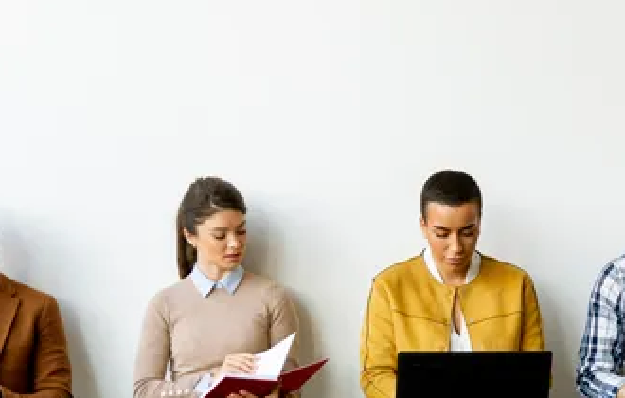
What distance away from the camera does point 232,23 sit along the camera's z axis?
469cm

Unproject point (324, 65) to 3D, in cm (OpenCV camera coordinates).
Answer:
(4, -38, 470)

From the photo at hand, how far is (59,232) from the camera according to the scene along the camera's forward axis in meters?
4.64

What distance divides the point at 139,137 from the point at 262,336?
67 cm

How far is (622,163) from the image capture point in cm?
477

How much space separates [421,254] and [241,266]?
1.73 ft

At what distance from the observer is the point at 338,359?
15.4 feet

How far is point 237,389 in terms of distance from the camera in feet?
13.5

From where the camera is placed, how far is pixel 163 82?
466 centimetres

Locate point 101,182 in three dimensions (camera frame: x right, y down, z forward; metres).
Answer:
(-0.59, -0.04, 4.64)

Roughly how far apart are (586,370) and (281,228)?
973 mm

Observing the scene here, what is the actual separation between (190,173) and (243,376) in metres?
0.82

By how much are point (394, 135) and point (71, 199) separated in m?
0.94

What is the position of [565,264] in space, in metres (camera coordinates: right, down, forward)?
(0.75, 0.19, 4.74)

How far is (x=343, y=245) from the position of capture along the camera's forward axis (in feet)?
15.4

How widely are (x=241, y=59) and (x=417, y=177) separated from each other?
607 mm

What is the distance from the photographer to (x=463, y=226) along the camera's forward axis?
4.31 meters

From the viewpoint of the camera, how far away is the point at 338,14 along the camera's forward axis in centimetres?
471
